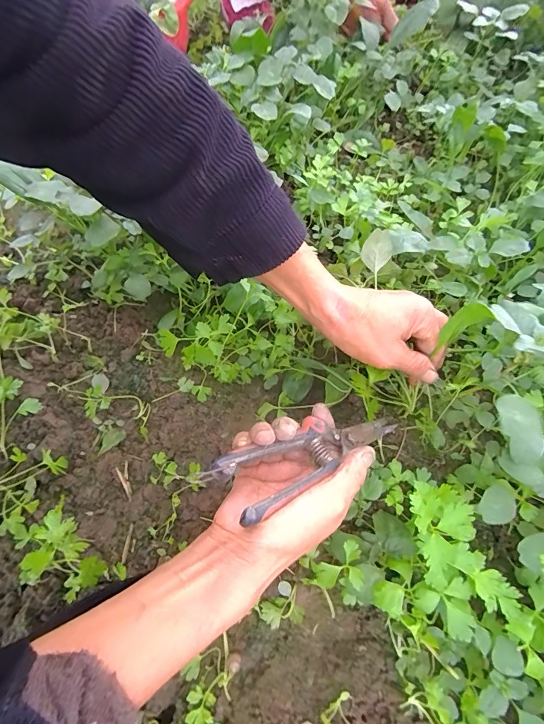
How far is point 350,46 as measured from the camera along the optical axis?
0.570 metres

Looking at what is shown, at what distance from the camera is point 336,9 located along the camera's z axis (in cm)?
51.1

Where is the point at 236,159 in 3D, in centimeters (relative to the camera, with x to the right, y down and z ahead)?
(-2.2, -12.5, 23.1)

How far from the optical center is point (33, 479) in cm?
35.0

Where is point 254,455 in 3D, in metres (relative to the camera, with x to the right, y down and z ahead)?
(-0.012, 0.066, 0.263)

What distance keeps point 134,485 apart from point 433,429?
0.958ft

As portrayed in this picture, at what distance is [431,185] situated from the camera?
48.4cm

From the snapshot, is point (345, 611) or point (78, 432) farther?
point (78, 432)

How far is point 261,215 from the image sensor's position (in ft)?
0.823

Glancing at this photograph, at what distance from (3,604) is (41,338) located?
0.256m

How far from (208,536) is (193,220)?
0.211 meters

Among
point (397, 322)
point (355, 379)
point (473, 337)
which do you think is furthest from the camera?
point (473, 337)

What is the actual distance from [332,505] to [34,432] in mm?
309

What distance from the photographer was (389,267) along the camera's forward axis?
1.305 feet

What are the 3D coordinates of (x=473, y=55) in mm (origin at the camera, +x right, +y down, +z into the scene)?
(327, -499, 608)

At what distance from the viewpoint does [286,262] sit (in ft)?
0.899

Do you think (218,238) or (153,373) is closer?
(218,238)

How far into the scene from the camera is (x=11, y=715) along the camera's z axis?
0.553 ft

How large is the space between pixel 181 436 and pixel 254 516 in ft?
0.555

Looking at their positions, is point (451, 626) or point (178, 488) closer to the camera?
point (451, 626)

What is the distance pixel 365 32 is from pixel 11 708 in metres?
0.872

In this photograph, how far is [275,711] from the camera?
0.936 feet

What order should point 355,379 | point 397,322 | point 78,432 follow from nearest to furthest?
point 397,322 < point 355,379 < point 78,432
